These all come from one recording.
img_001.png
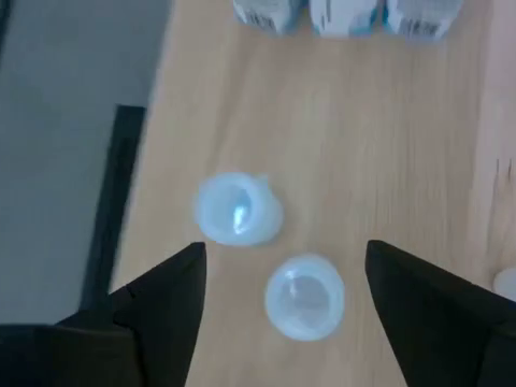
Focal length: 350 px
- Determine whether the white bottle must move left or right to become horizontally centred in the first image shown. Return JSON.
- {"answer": "left"}
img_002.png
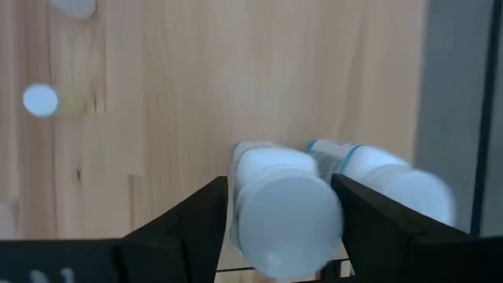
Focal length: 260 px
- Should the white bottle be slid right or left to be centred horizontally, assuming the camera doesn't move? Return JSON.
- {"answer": "left"}
